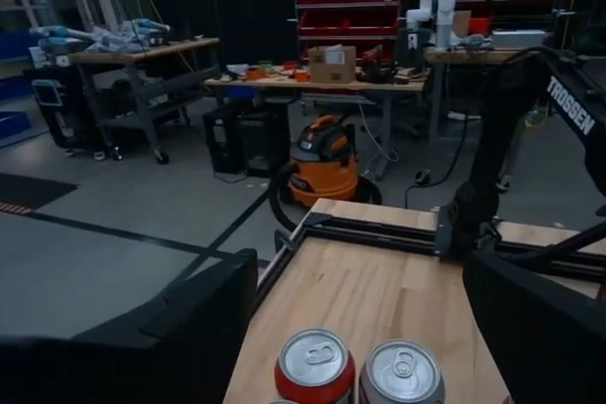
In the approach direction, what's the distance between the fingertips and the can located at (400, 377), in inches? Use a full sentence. The approach-axis offset between the TCP and the can located at (400, 377) is 4.2 inches.
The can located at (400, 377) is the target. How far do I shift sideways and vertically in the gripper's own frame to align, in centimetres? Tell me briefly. Move the gripper 3.9 centimetres right and 15.1 centimetres down.
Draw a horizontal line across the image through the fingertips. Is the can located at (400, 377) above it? No.
